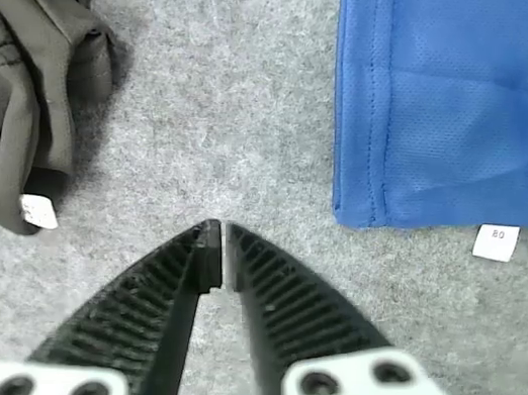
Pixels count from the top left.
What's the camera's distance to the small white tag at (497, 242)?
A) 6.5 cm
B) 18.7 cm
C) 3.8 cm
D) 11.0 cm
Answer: B)
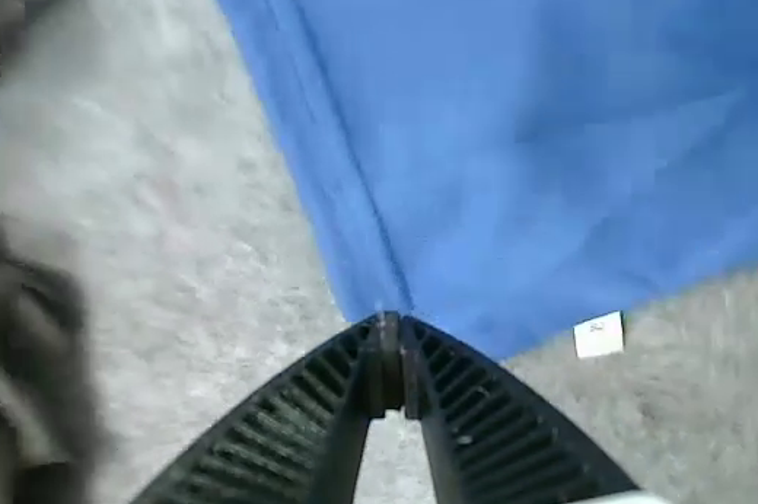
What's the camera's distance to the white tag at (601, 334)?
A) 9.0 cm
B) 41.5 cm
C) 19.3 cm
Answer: C)
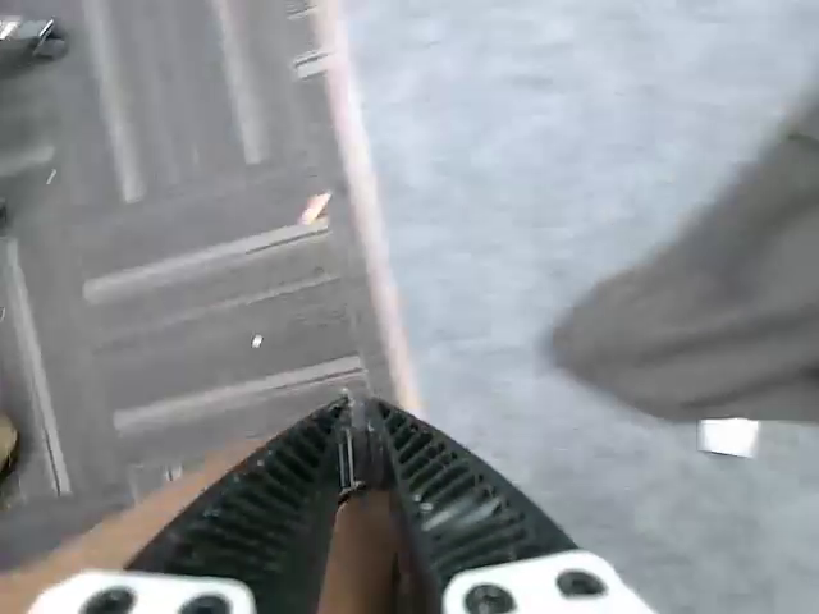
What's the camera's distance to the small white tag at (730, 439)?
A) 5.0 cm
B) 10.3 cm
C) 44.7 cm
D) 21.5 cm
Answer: D)
